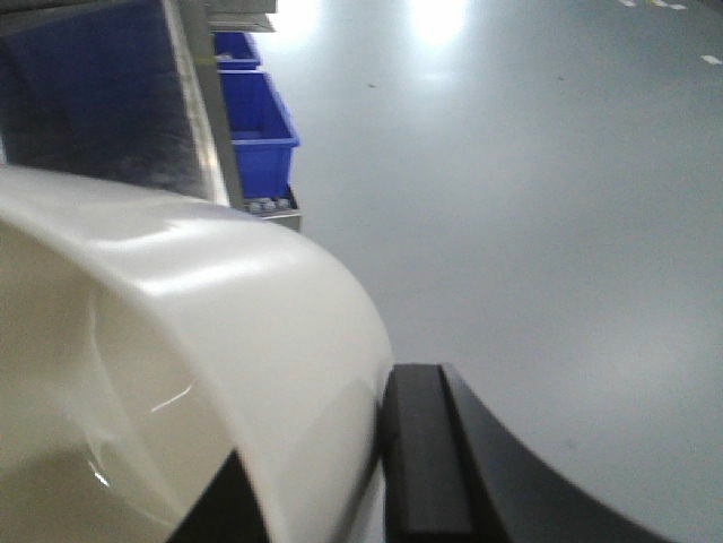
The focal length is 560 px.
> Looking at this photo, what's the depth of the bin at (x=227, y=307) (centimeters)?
It's roughly 8.3 cm from the lens.
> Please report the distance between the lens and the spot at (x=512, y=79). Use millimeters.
Somewhere near 2133 mm.
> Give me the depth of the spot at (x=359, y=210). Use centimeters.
Roughly 156.5 cm.
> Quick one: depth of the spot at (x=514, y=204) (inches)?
It's about 63.2 in away.
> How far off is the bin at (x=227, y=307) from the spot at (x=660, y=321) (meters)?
That's roughly 1.513 m.
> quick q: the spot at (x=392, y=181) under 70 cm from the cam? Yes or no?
no
